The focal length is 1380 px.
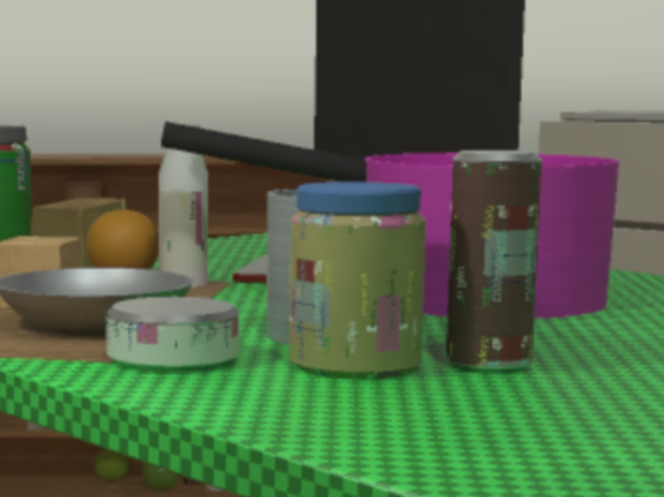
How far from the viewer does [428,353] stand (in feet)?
3.035

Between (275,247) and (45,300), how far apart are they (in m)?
0.161

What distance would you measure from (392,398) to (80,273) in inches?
13.95

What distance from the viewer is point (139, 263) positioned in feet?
4.013

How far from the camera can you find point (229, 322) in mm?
858

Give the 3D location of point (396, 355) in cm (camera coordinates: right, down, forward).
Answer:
(3.8, 6.4, 83.8)

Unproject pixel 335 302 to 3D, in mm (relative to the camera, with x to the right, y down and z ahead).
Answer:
(2, 32, 828)

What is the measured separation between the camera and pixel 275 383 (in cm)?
82.0

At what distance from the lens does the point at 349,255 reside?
82.3 centimetres

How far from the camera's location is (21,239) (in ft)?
3.597

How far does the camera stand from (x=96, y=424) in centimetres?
77.4

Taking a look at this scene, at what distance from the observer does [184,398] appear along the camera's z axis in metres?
0.777

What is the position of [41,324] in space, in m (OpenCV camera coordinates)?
(-0.203, 0.053, 0.953)

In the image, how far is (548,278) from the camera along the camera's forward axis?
42.07 inches
